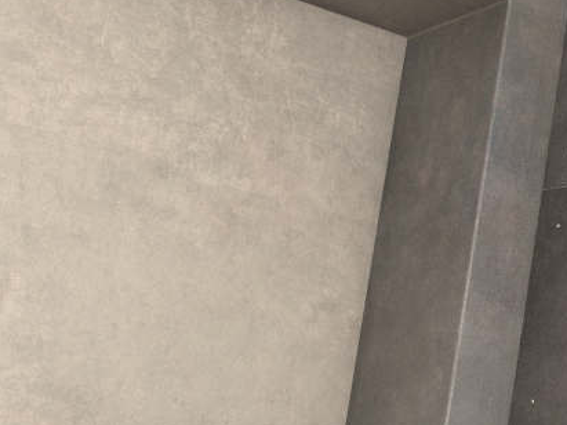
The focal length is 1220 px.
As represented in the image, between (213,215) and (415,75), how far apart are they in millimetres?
1146

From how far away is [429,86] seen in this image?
17.6 ft

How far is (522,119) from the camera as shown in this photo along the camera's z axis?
4.97 metres

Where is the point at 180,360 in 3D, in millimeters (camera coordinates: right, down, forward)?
(-428, 613, 4995)

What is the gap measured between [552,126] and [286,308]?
1.34 m

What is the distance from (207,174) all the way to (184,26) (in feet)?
2.03

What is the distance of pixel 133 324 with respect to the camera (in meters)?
4.91

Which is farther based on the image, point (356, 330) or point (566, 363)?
point (356, 330)

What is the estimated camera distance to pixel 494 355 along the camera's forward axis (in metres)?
4.82

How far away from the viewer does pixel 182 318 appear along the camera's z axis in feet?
16.5

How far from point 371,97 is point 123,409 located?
180cm

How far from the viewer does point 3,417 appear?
4.64 metres

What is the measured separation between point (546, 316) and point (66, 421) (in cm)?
193

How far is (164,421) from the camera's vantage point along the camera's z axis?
4946mm

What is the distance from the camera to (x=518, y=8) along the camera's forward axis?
16.4ft

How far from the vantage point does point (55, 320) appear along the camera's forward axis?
477cm

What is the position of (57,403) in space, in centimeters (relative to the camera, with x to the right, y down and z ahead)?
(-89, 75, 474)

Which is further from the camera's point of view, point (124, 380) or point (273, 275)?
point (273, 275)

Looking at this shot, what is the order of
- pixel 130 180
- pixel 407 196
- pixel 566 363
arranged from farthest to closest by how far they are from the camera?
pixel 407 196 > pixel 130 180 > pixel 566 363

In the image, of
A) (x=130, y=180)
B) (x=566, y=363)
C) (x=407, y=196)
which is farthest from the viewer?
(x=407, y=196)

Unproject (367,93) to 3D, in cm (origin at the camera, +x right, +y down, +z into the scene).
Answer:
(38, -53, 552)

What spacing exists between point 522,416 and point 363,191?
1.28 meters
